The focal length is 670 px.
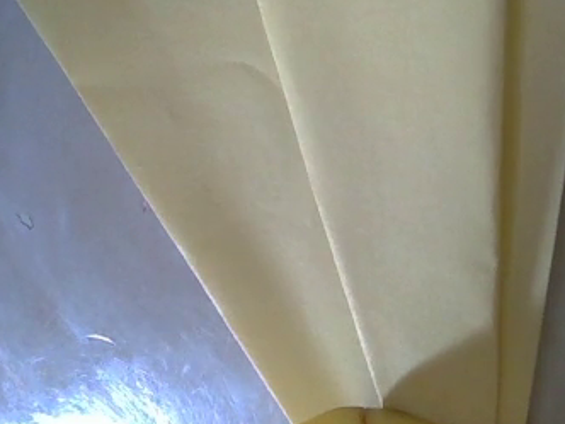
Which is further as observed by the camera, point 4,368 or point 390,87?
point 4,368

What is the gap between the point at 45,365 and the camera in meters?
0.17

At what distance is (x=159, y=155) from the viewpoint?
4.42 inches

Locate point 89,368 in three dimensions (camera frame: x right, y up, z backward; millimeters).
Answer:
(-42, -34, -152)

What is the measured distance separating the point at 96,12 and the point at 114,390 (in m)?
0.08

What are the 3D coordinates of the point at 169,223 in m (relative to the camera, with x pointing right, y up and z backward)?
(-0.019, -0.002, -0.116)

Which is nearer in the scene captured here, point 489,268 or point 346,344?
point 489,268

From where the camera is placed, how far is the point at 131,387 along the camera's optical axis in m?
0.14

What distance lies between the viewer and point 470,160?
0.07 metres

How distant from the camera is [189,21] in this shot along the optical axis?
98 mm

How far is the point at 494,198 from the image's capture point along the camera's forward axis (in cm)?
7.0

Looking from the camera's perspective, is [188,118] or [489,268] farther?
[188,118]

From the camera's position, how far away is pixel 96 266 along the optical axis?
0.454 ft

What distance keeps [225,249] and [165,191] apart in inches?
0.61

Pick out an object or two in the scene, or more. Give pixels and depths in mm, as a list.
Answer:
- paper (378, 31): 74 mm

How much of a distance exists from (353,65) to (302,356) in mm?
45

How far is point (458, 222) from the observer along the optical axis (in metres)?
0.07
